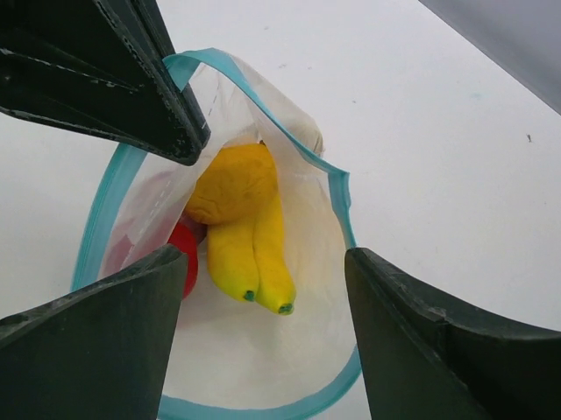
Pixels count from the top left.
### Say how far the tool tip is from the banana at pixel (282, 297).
116 mm

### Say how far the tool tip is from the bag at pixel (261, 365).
217 mm

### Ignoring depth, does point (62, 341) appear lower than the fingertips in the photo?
yes

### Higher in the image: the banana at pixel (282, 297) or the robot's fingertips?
the robot's fingertips

